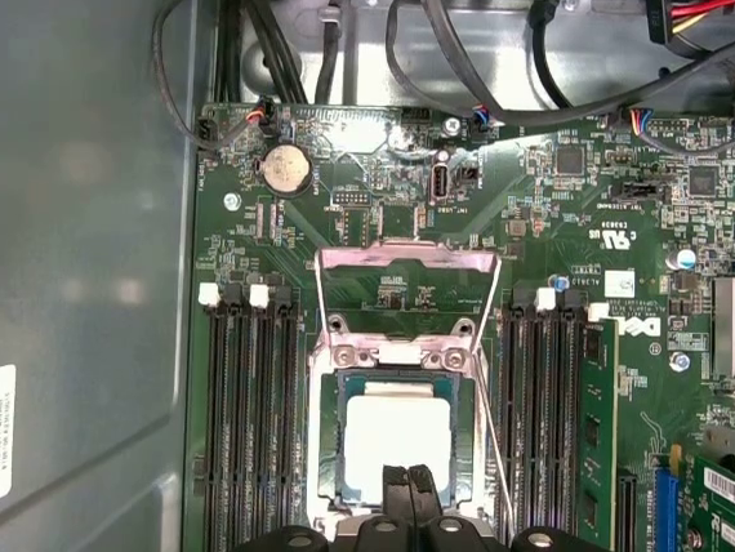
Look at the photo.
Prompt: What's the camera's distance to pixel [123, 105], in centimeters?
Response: Approximately 16.7 cm.

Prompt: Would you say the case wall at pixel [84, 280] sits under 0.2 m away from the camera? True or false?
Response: True.

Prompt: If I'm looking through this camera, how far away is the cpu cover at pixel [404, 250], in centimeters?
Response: Roughly 22.0 cm.

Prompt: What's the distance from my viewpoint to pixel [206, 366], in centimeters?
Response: It's roughly 22.0 cm from the lens.

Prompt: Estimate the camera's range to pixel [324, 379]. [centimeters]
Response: Depth: 21.8 cm.

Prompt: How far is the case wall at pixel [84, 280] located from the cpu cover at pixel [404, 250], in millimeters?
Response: Around 122 mm.

